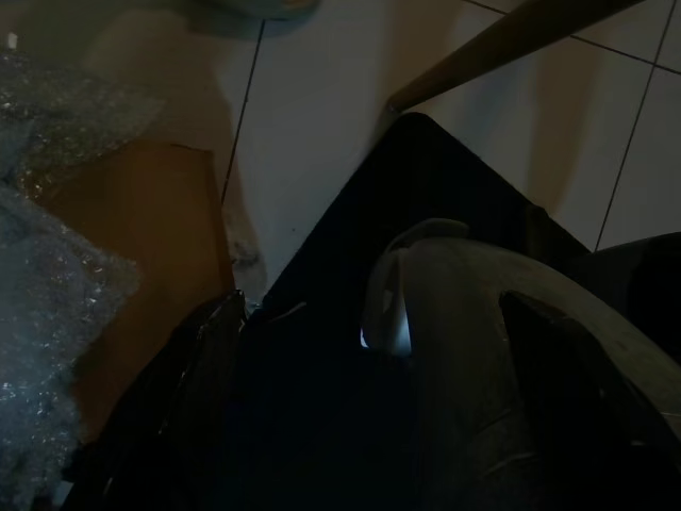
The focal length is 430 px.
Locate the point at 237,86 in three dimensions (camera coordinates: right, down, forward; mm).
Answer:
(-133, -218, 575)

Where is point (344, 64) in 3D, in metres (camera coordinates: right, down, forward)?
(0.007, -0.261, 0.604)

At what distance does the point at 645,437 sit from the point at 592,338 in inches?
0.84

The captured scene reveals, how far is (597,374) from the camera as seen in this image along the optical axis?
7.5 centimetres

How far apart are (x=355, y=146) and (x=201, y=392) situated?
1.881 ft

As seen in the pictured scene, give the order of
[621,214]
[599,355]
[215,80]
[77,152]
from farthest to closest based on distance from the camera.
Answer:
[621,214] > [215,80] > [77,152] > [599,355]

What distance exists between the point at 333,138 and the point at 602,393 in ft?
1.90

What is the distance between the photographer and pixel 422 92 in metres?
0.51

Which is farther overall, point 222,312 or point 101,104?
point 101,104

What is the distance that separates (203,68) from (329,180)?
0.711ft

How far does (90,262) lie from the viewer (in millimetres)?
268

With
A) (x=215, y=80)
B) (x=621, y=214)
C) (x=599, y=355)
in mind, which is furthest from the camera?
(x=621, y=214)

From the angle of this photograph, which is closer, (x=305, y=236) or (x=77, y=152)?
(x=77, y=152)

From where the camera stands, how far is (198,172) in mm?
477

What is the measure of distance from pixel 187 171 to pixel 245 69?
194 millimetres

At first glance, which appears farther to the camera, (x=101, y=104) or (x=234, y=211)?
(x=234, y=211)

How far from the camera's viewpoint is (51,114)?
0.30 metres

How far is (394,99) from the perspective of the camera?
583 mm

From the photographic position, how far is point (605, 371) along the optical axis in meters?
0.08

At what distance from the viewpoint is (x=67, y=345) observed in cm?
26.5

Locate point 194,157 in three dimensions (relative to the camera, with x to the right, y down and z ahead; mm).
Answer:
(-157, -104, 473)

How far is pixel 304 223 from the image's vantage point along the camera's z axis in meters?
0.62

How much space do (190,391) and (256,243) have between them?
534 mm
